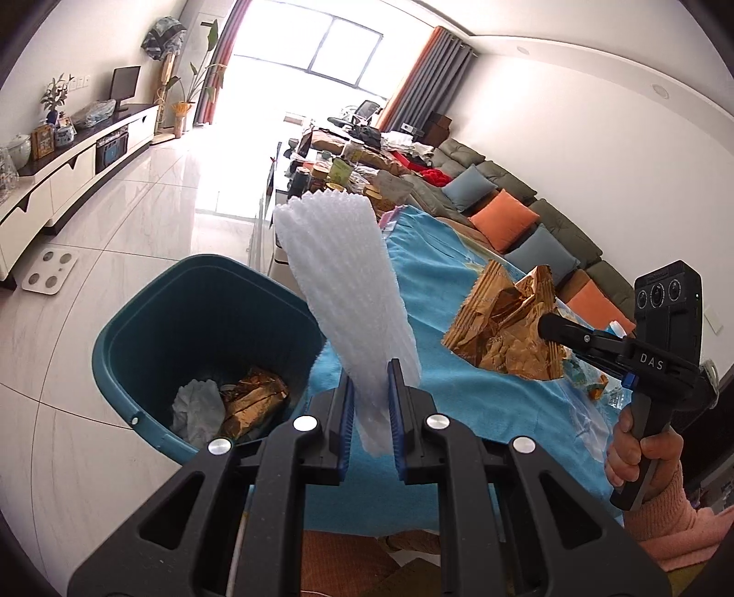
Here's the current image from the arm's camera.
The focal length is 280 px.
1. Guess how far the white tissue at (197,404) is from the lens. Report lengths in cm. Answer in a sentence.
Along the camera's viewing axis, the white tissue at (197,404) is 27.5 centimetres out.
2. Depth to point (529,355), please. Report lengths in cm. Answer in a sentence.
In this image, the depth of point (529,355) is roughly 18.5 centimetres.
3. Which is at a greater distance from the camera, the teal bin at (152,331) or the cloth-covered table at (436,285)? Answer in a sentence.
Of the teal bin at (152,331) and the cloth-covered table at (436,285), the more distant from the viewpoint is the cloth-covered table.
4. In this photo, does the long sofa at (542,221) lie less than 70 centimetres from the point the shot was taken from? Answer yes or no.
No.
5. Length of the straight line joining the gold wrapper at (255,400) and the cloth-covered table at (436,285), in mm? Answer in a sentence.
From the gold wrapper at (255,400) to the cloth-covered table at (436,285) it is 273 millimetres.
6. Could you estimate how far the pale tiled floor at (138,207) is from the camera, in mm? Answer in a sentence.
From the viewpoint of this photo, the pale tiled floor at (138,207) is 1206 millimetres away.
